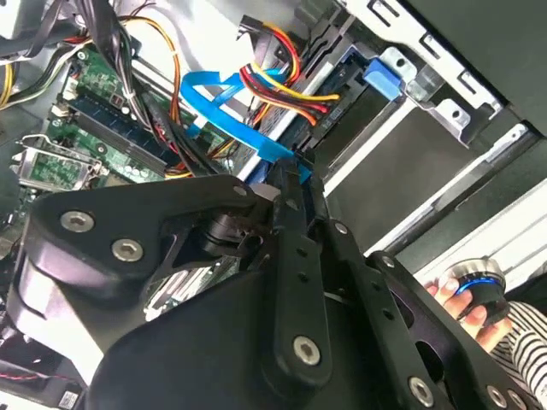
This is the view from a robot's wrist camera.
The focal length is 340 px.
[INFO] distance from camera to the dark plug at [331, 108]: 15 centimetres
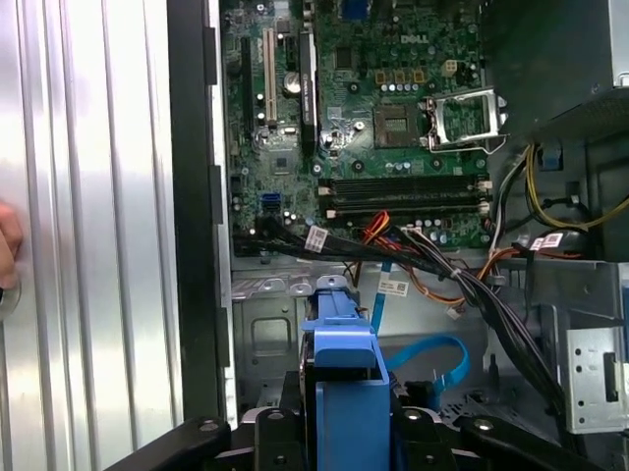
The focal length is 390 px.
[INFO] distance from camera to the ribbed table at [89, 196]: 37 centimetres
